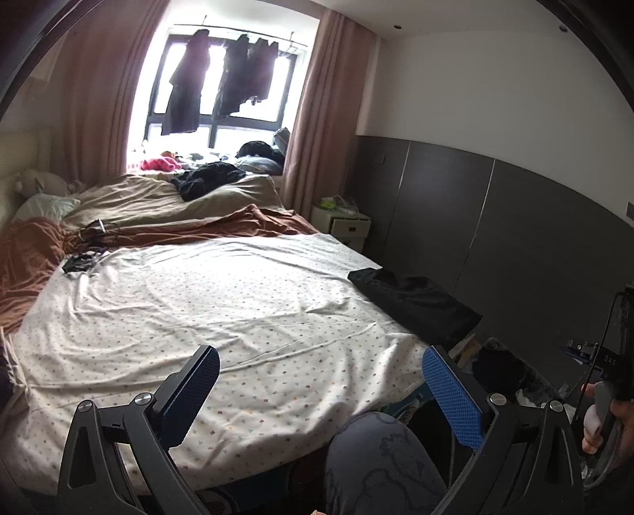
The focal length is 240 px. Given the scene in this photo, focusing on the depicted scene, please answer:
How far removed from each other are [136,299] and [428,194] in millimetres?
1709

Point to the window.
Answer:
[216,69]

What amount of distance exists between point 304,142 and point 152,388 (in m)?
1.83

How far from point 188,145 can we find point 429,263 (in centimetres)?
248.4

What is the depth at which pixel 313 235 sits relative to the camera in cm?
116.0

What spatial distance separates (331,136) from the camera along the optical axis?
5.819 ft

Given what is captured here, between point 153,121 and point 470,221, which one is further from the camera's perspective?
point 153,121

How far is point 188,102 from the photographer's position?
1.42m

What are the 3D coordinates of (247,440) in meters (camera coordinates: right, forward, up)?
(-0.102, 0.279, -0.237)

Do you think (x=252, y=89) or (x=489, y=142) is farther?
(x=252, y=89)

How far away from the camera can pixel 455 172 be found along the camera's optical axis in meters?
1.30

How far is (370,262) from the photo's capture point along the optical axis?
3.340ft

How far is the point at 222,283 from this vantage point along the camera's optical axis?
0.67 m

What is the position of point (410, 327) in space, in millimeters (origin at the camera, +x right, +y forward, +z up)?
(232, 576, -133)

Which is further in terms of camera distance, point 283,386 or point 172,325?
point 172,325

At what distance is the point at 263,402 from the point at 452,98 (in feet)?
6.47

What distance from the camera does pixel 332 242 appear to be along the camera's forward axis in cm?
114.0

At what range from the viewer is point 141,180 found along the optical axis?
1.19m
